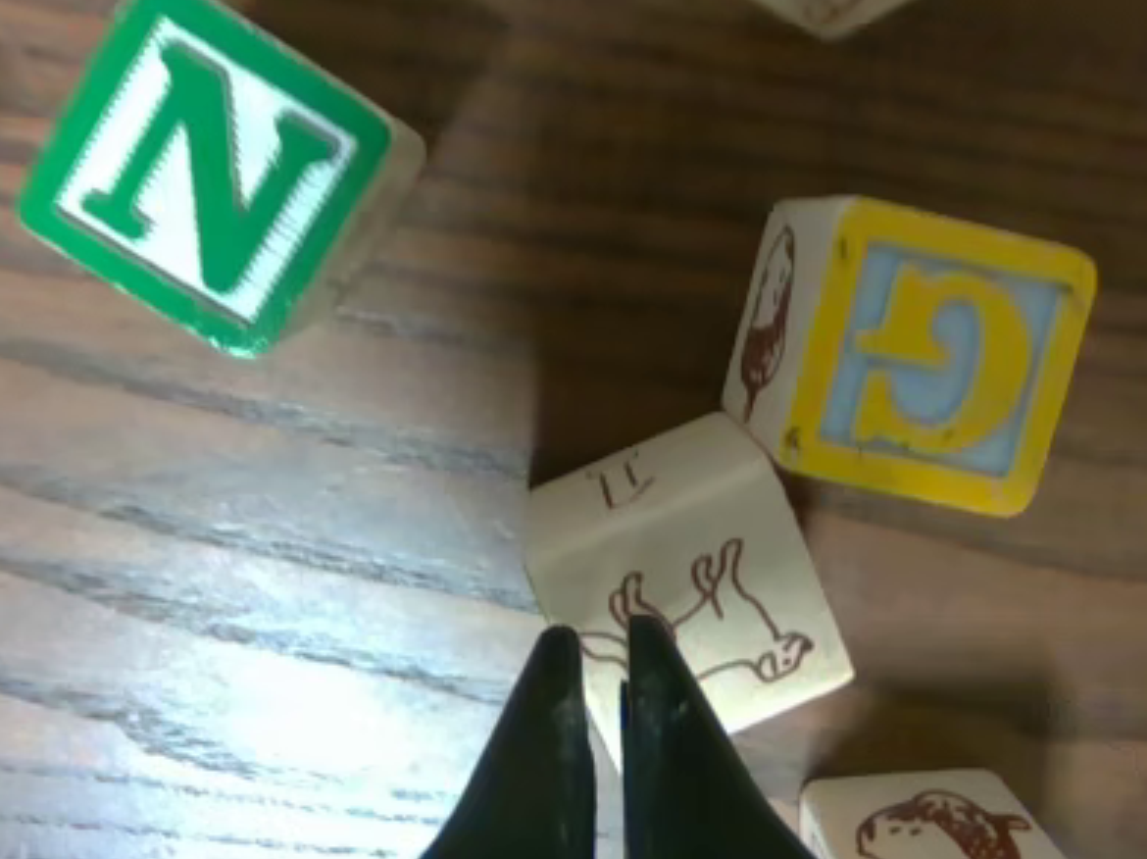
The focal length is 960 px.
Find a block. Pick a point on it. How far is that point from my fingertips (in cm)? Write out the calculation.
Where the fingertips would meet: at (574, 711), depth ≈ 9.5 cm
Block: at (222, 177), depth ≈ 9.6 cm
Forward = object depth − fingertip depth = 9.6 − 9.5 = 0.1 cm
Right of the fingertips ≈ -3.6 cm
Down from the fingertips ≈ -5.3 cm
Distance = √(forward² + right² + down²) = √(0.1² + (-3.6)² + (-5.3)²) = 6.4 cm
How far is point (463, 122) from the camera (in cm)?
12.7
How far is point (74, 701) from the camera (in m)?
0.14
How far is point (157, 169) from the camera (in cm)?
9.6
